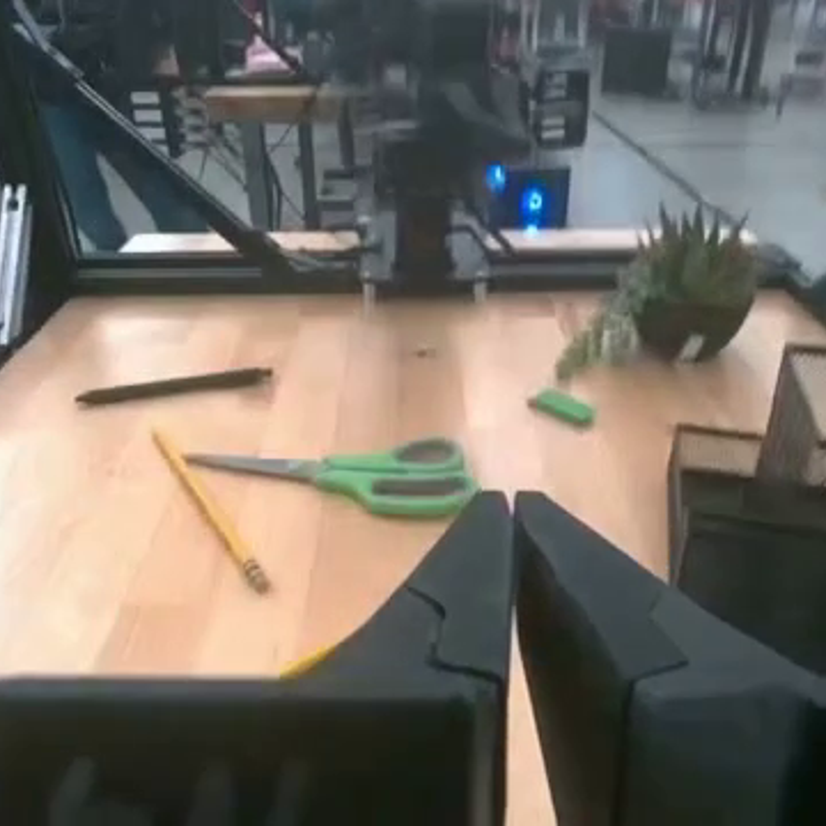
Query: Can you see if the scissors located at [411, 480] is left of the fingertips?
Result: yes
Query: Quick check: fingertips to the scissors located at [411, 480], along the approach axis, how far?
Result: about 12.7 inches
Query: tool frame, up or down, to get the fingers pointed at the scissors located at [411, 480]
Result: down
